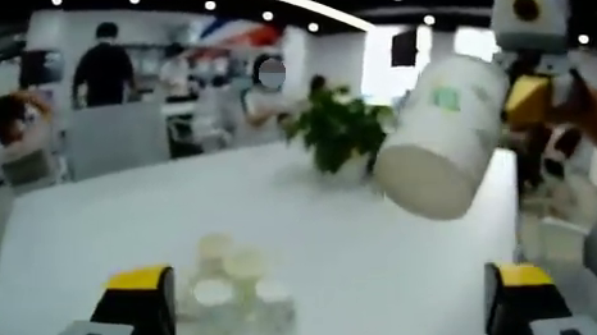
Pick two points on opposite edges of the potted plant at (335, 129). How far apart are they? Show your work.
Actual span ≈ 25.7 cm
Endpoints: (317, 168), (350, 98)
Apparent span = √((350 - 317)² + (168 - 98)²) = 77 px
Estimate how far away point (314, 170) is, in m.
1.036
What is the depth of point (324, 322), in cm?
35.2
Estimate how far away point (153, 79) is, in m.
3.932
